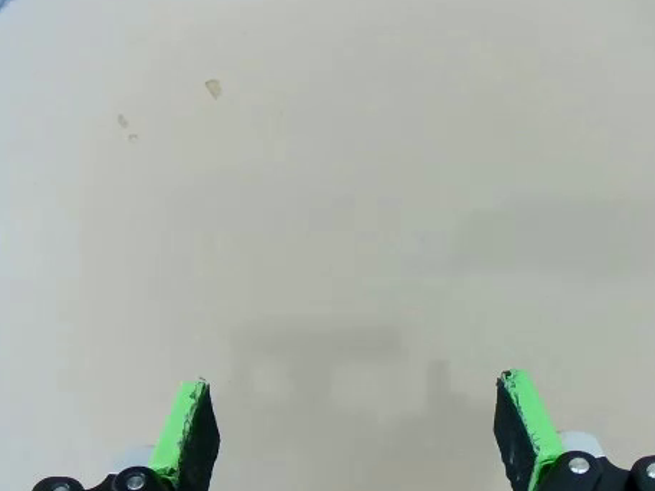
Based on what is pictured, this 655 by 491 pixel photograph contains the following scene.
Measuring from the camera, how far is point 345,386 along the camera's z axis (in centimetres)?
24.8

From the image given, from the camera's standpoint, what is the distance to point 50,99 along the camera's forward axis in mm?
290

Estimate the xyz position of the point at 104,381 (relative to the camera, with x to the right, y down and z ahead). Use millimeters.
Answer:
(-124, 73, 264)

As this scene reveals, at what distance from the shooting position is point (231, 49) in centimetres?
27.7

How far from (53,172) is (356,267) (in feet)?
0.623

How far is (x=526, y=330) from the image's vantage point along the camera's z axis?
0.240 meters

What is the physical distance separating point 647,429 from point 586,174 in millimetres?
140

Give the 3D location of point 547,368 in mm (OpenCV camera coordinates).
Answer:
(108, 60, 236)

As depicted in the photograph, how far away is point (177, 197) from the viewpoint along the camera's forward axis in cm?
27.0

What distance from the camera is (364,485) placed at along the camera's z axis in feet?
0.789

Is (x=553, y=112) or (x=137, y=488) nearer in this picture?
(x=137, y=488)

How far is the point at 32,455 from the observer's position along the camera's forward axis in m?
0.265

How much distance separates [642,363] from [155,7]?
1.129 feet

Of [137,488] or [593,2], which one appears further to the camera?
[593,2]

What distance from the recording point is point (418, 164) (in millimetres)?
256

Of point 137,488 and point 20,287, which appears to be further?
point 20,287

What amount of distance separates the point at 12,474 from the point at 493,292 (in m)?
0.308

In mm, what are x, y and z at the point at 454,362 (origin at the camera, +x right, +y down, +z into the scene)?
(61, 57, 243)

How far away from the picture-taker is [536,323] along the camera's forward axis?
0.240m

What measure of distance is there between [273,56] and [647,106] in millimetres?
209

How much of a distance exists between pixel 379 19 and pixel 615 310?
0.655ft
